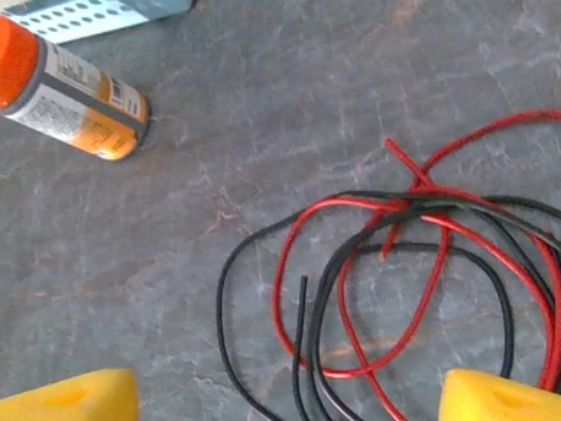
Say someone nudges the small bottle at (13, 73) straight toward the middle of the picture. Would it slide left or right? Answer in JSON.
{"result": "right"}
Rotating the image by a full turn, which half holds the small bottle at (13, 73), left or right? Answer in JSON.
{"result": "left"}
